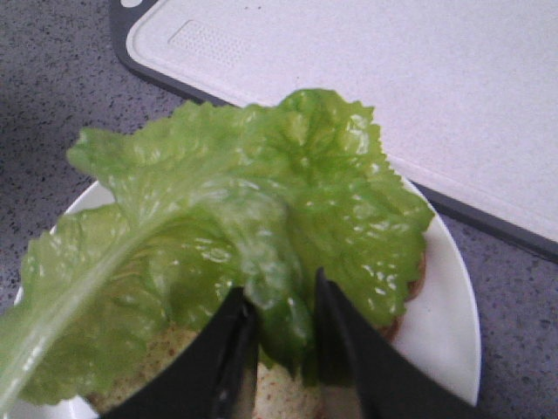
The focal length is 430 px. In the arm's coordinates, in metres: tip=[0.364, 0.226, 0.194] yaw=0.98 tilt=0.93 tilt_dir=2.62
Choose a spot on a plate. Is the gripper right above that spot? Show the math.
Plate: pixel (438, 336)
Where the gripper would land: (287, 317)
Error right in the image ≈ 0.052 m
Error up in the image ≈ 0.009 m (as if seen from straight overhead; perspective puts the point's pixel below the landing spot)
Image right, in the arm's axes = (cos(yaw), sin(yaw)) = (cos(0.98), sin(0.98)) = (0.557, 0.830)
Image up, in the arm's axes = (-sin(yaw), cos(yaw)) = (-0.830, 0.557)
Move = error right * image right + error up * image up = 0.052 * (0.557, 0.830) + 0.009 * (-0.830, 0.557) = (0.021, 0.048) m
Target = tip + move = (0.364, 0.226) + (0.021, 0.048) = (0.385, 0.274) m
Length of the move = sqrt(0.021^2 + 0.048^2) = 0.052 m
Lined up (within 0.02 m)? 0.052 >= 0.02, so no
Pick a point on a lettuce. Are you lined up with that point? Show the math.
Lettuce: pixel (255, 195)
Where the gripper would land: (287, 317)
Error right in the image ≈ -0.007 m
Error up in the image ≈ 0.028 m
Image right, in the arm's axes = (cos(yaw), sin(yaw)) = (cos(0.98), sin(0.98)) = (0.557, 0.830)
Image up, in the arm's axes = (-sin(yaw), cos(yaw)) = (-0.830, 0.557)
Move = error right * image right + error up * image up = -0.007 * (0.557, 0.830) + 0.028 * (-0.830, 0.557) = (-0.027, 0.010) m
Target = tip + move = (0.364, 0.226) + (-0.027, 0.010) = (0.337, 0.236) m
Length of the move = sqrt((-0.027)^2 + 0.010^2) = 0.029 m
Lined up (within 0.02 m)? 0.029 >= 0.02, so no
